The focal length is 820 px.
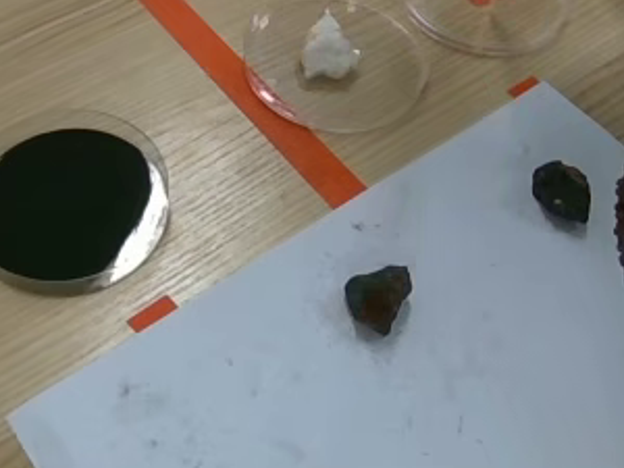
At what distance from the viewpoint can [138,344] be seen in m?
0.318

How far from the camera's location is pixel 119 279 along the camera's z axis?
332 millimetres

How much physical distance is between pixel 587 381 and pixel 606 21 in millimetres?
214

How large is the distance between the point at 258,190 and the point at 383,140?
0.217 feet

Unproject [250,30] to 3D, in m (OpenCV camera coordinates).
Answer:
(-0.032, -0.105, 0.416)

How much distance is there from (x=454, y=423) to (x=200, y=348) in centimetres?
10.0

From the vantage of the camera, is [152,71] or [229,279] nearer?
[229,279]

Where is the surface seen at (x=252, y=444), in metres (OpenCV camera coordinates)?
(-0.022, 0.077, 0.304)

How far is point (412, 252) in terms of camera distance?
14.03 inches

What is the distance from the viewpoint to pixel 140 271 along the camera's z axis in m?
0.335

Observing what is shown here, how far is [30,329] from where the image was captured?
1.036 feet

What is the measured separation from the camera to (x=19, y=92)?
378mm

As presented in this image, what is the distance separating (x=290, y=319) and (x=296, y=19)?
172 mm

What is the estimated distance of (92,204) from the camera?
346 millimetres

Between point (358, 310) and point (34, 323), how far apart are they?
5.06 inches

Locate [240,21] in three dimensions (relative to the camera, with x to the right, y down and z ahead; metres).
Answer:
(-0.038, -0.111, 0.419)

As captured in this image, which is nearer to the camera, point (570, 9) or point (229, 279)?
point (229, 279)

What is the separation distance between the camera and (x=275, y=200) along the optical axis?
362 mm

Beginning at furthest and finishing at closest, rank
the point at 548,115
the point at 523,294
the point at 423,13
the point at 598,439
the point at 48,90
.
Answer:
the point at 423,13 > the point at 548,115 > the point at 48,90 > the point at 523,294 > the point at 598,439

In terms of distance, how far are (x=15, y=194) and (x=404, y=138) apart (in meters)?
0.180

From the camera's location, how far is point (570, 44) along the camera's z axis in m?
0.438

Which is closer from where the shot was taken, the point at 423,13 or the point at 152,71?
the point at 152,71

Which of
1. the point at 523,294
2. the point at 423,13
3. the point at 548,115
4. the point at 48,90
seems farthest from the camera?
the point at 423,13
